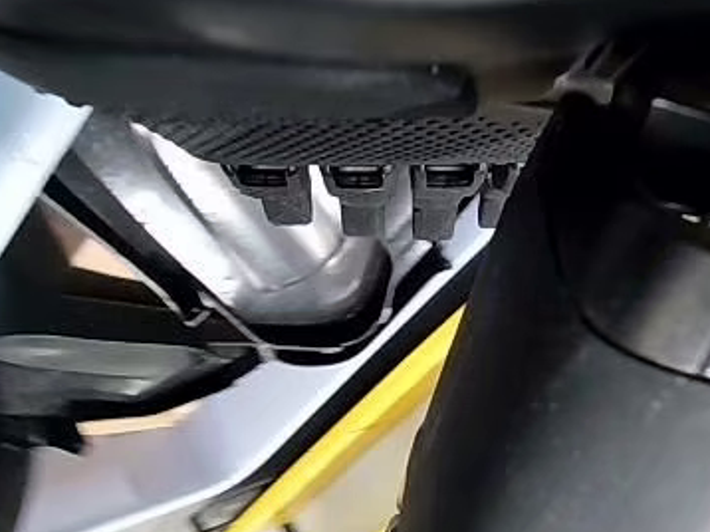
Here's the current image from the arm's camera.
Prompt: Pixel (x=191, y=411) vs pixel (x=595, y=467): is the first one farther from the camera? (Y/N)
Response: Y

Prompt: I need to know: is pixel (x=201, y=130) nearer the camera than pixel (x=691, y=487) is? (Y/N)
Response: N

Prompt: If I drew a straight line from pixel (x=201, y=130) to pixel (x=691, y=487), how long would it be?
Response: 3.1 inches

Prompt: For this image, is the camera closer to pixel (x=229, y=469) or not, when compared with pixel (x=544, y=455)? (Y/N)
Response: N

